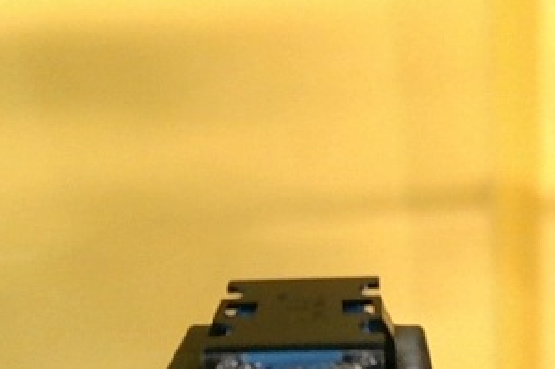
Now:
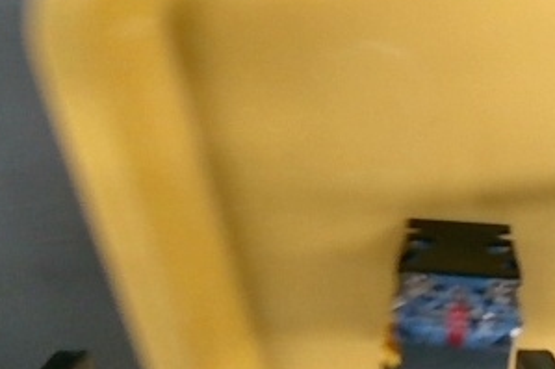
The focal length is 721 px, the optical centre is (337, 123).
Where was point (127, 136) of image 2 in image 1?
out of view
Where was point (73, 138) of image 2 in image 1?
out of view
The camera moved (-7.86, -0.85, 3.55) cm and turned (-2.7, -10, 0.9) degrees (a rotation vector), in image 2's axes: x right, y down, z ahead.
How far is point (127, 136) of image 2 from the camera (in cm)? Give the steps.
Match in image 1: out of view, so can't triangulate
Depth: about 19.9 cm
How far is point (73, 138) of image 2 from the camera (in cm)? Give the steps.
Match in image 1: out of view, so can't triangulate
Depth: about 19.5 cm
